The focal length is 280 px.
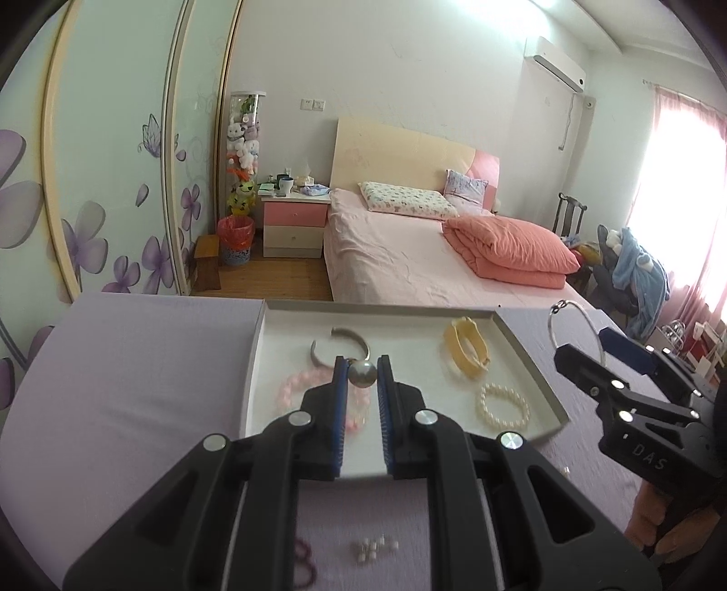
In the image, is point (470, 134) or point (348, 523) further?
point (470, 134)

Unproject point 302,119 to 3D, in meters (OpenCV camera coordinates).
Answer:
(-0.441, -1.300, 1.721)

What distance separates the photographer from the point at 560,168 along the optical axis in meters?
2.317

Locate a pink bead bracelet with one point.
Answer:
(291, 387)

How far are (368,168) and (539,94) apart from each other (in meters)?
2.014

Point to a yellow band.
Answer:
(465,346)

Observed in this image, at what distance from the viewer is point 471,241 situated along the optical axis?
4.525 feet

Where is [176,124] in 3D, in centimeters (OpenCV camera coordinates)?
(-90.7, -83.7, 93.6)

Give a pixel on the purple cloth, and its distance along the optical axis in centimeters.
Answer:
[136, 387], 20.8 centimeters

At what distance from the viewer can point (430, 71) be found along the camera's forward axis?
1.634m

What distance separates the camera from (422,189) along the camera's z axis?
7.013 feet

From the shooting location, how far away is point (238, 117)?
1.447 meters

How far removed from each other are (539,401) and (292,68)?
2253 millimetres

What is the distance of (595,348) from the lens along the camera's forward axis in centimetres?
40.9

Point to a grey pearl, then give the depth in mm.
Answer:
(363, 373), 118 mm

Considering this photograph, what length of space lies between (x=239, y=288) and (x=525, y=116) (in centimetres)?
289.3

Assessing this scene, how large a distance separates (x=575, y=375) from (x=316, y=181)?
2.172m

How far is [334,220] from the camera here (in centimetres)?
165.6

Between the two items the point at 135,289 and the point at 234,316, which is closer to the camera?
the point at 234,316

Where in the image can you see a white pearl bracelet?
(504, 403)

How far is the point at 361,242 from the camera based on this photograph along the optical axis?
1337 millimetres

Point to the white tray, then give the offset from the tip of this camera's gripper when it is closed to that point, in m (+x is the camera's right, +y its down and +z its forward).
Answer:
(519, 352), offset (0.210, 0.039, 0.196)

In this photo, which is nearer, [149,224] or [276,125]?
[149,224]
